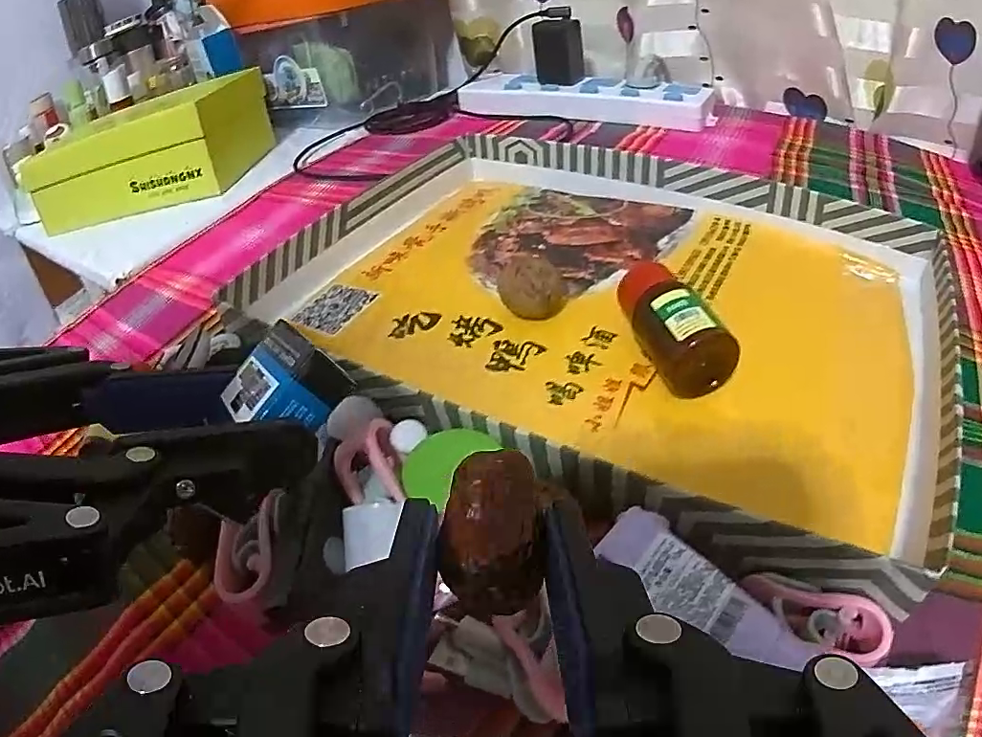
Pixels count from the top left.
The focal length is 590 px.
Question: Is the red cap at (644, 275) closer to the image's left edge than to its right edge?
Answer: no

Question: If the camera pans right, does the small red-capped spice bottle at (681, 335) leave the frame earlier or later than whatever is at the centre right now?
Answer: later

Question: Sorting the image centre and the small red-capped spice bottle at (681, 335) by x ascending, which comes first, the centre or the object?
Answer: the centre

